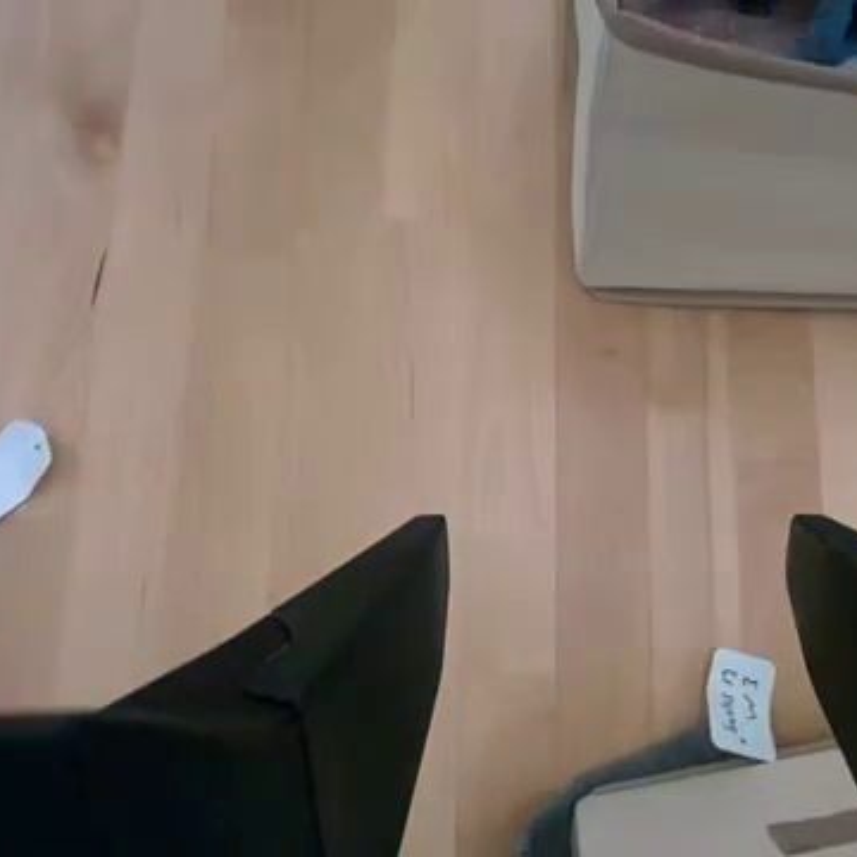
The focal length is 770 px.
1. Using the camera on the wrist, should the hand be nudged up or down to point right at the small handwritten label located at (741, 701)?
down
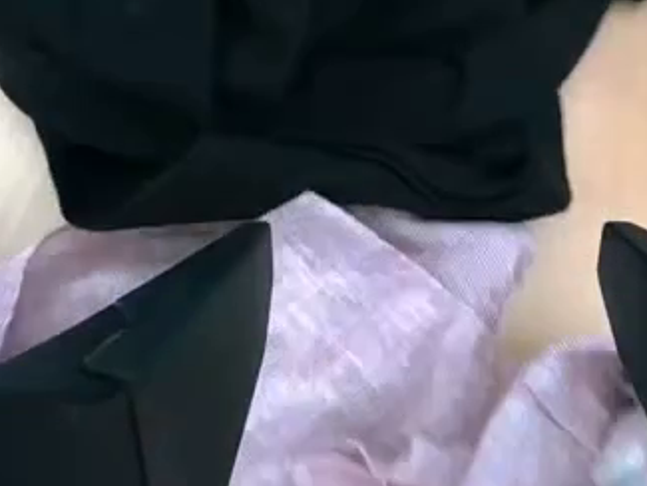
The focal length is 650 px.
2. Using the camera on the wrist, should the hand be nudged up or down to point right at the soft pink knit garment located at (361, 389)?
down
